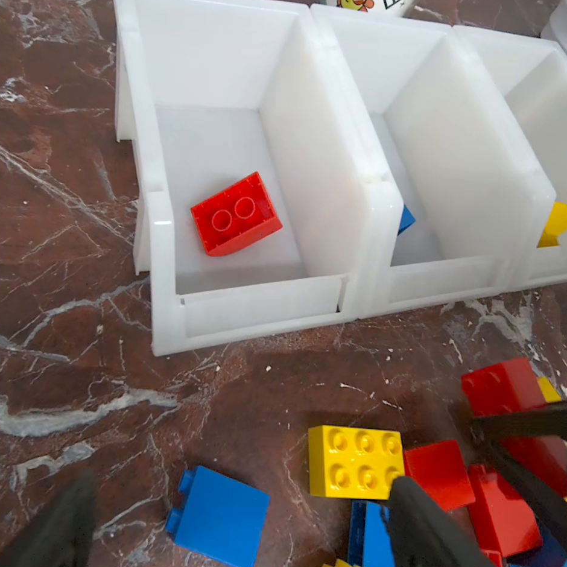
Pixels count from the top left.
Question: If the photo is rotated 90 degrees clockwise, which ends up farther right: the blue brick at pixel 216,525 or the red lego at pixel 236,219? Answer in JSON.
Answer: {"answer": "the red lego"}

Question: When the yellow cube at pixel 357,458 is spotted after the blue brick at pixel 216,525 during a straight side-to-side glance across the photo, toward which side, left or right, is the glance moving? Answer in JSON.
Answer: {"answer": "right"}

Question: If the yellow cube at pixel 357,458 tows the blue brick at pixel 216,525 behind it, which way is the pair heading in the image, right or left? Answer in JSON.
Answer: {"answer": "right"}

